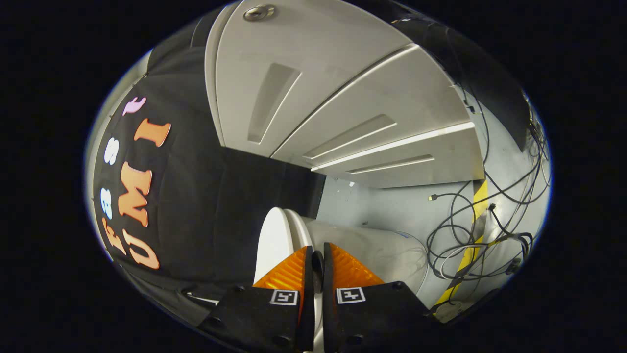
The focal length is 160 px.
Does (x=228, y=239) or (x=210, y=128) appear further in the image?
(x=228, y=239)

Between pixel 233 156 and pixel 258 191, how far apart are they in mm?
302

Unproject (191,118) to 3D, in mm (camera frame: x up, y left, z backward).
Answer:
(438, 750, -652)

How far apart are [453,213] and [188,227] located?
1254 mm

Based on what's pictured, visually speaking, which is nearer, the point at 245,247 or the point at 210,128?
the point at 210,128

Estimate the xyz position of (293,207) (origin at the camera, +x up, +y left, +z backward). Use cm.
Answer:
(-20.0, 18.0, -113.3)

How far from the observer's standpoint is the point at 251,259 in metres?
1.024

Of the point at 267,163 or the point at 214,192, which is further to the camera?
the point at 267,163

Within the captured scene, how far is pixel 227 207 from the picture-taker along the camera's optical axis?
0.872 metres

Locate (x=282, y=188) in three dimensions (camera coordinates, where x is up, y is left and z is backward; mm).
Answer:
(-43, 241, -1061)

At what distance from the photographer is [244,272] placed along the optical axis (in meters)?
1.009

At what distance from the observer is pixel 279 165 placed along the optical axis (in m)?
1.022

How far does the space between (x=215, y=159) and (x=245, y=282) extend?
3.825 ft

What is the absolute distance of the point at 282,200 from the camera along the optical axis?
1081 millimetres

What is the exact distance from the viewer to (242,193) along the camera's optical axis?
0.916 meters

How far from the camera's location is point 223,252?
89.1 centimetres

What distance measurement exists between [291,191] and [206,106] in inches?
34.53

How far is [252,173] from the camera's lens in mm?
930

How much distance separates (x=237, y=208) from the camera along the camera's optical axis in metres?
0.913

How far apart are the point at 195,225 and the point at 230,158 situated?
54.5cm

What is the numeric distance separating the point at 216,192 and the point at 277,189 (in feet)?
1.317
